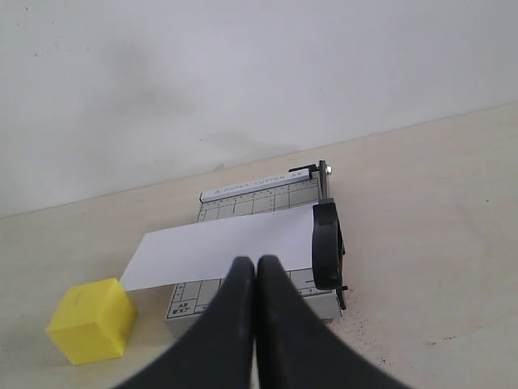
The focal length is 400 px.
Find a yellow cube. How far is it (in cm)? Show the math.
Pixel: (91, 326)
Opposite edges: (84, 285), (99, 360)
Span in the image = √((99 − 84)² + (360 − 285)²) = 76 px
Real span ≈ 8.4 cm
Depth = focal length × real span ÷ span in the image = 400 × 8.4 ÷ 76 = 44.2 cm
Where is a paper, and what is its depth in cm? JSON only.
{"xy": [197, 251], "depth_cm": 49.6}
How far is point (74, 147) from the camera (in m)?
0.75
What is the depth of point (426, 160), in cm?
57.3
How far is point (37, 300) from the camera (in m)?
0.58
